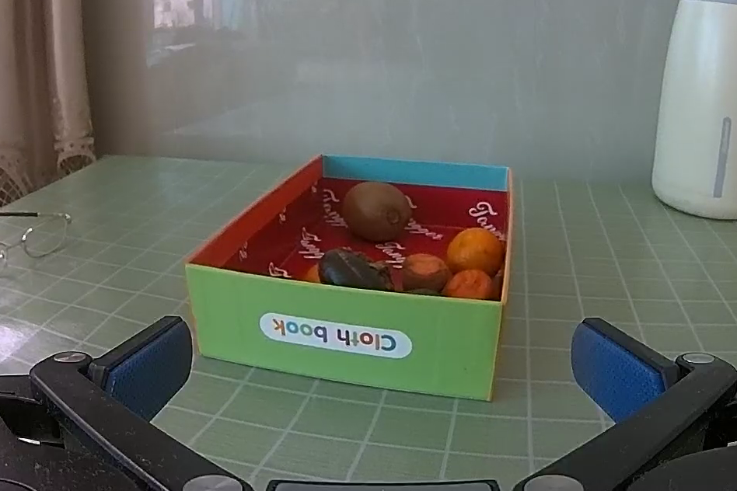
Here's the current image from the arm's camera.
the fruit box at (256, 313) depth estimate (centimetres) = 28.2
the kiwi at (377, 211) width, estimated (centimetres) = 5.5
nearer the camera, the kiwi at (377, 211) or the dark fruit at (343, 268) = dark fruit
